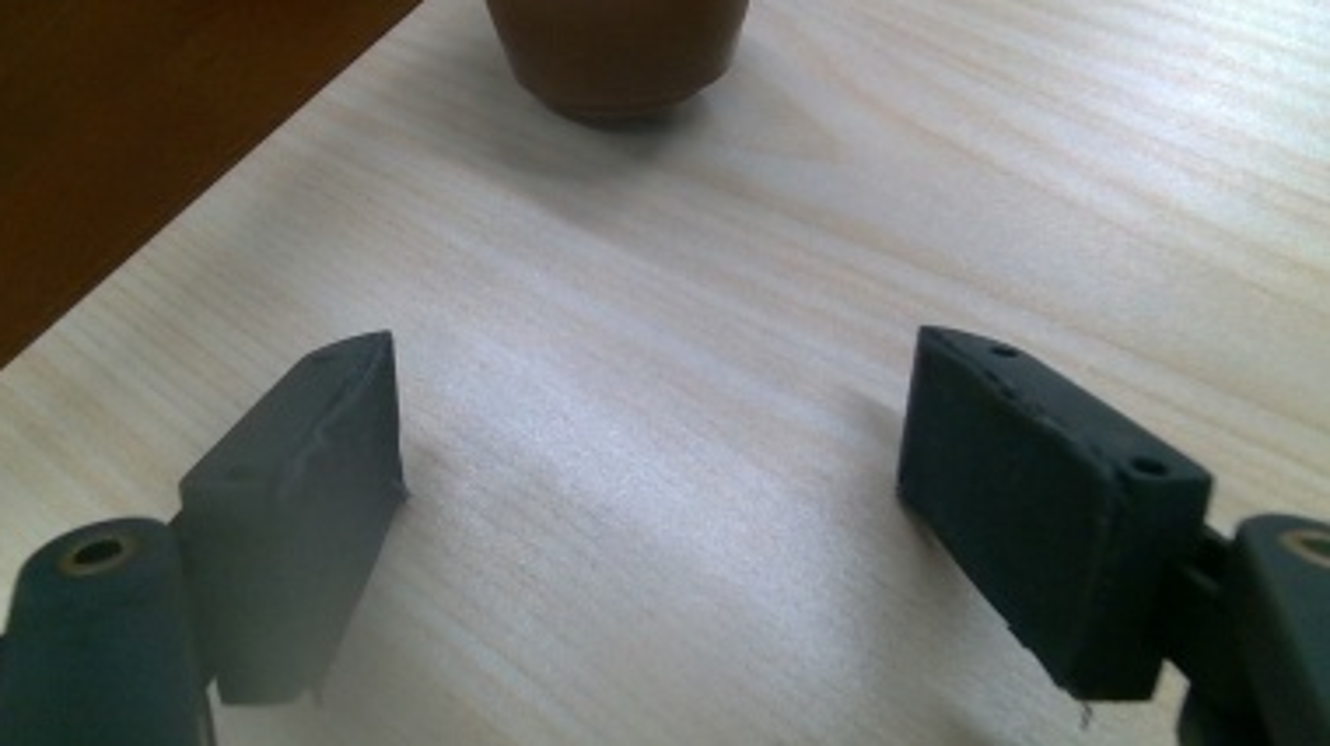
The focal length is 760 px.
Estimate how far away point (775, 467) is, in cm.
10.7
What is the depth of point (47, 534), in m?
0.106
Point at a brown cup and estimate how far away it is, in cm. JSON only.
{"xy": [617, 1], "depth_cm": 10.4}
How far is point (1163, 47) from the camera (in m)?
0.141
